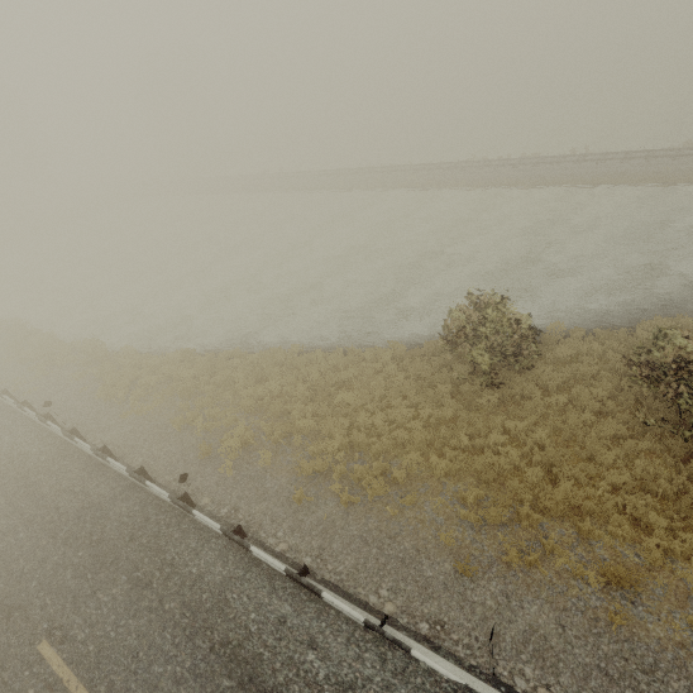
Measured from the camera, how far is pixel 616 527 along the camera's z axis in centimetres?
849

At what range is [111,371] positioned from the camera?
17.6m

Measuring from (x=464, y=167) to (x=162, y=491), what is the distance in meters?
31.5

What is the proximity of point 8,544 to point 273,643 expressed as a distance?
338 inches

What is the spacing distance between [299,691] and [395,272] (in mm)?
17878

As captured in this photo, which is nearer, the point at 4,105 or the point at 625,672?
the point at 625,672

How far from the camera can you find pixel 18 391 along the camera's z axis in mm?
19261

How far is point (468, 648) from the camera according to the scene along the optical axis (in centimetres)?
761

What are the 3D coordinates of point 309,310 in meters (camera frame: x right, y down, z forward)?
(-1.83, -1.86, 20.46)

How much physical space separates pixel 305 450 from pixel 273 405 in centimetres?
232

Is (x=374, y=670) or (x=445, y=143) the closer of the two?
(x=374, y=670)

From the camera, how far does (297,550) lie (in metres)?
9.94

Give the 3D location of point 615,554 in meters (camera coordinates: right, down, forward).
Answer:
(5.55, 4.27, 8.22)

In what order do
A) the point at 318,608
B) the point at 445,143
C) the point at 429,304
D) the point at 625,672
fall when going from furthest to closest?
the point at 445,143, the point at 429,304, the point at 318,608, the point at 625,672

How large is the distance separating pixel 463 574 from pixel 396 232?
72.6ft

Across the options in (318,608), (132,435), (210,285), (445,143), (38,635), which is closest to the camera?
(318,608)

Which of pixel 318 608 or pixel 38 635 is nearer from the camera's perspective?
pixel 318 608

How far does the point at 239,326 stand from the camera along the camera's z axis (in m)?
20.5

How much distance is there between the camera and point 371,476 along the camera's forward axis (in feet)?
36.1

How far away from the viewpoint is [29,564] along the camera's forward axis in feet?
36.5
